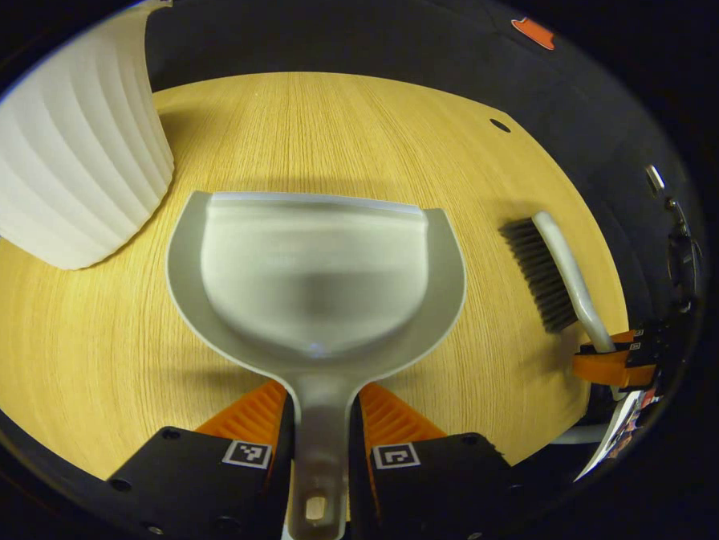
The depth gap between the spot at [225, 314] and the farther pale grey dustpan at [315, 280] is 2.2 cm.
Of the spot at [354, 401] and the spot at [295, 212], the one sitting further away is the spot at [295, 212].
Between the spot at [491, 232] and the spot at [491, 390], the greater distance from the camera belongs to the spot at [491, 232].
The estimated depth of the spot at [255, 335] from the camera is 12.5 cm.
